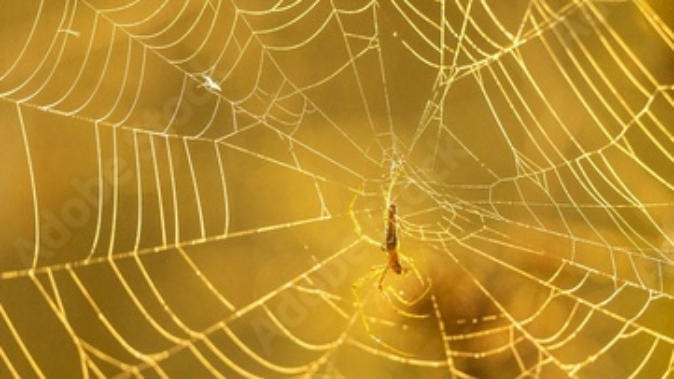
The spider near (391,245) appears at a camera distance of 8 in.
